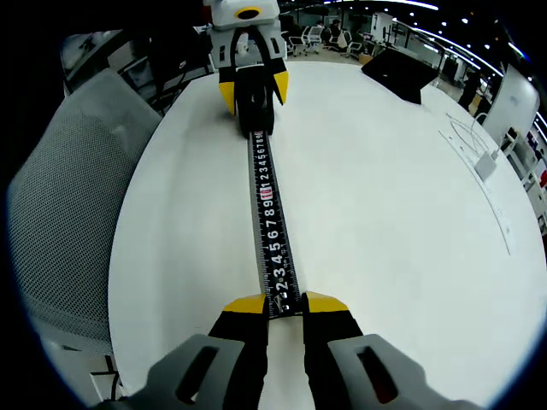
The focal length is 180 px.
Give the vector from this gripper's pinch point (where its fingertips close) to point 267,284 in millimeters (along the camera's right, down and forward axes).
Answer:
(-14, -9, -5)

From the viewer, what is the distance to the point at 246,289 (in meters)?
0.128

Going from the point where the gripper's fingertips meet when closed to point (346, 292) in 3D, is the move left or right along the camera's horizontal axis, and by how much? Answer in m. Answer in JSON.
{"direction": "right", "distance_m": 0.047}

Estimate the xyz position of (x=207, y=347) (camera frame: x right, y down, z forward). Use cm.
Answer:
(-2.7, 5.0, 4.8)

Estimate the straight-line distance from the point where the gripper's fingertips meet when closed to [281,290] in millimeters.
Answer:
11

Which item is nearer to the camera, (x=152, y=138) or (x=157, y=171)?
(x=157, y=171)

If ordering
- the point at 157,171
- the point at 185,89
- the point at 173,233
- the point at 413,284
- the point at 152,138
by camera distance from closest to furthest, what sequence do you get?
the point at 413,284 → the point at 173,233 → the point at 157,171 → the point at 152,138 → the point at 185,89

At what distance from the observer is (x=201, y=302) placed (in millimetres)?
122

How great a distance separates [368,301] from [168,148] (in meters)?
0.312

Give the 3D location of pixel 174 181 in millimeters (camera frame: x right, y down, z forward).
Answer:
(-127, -34, 189)

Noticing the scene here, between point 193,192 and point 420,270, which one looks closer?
point 420,270

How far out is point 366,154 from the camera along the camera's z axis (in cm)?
20.0

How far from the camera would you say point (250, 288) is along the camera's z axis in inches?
5.07

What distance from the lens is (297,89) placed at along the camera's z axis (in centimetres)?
30.8

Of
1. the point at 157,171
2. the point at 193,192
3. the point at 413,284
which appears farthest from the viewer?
the point at 157,171

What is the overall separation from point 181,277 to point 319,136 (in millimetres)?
222

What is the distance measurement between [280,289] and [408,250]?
0.121m

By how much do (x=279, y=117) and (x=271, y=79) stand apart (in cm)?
6.6

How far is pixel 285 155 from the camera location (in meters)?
0.200

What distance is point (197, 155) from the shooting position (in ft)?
0.689

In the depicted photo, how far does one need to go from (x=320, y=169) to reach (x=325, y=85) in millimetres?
270

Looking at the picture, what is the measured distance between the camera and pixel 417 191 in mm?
170

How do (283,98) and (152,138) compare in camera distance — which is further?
(152,138)

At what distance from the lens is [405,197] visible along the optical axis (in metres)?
0.166

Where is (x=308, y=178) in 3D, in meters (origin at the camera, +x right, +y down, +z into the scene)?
(0.029, -0.032, 0.181)

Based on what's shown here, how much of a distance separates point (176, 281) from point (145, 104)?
1.213 ft

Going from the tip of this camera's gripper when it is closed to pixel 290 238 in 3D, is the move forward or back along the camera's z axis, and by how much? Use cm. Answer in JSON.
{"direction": "forward", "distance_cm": 2.3}
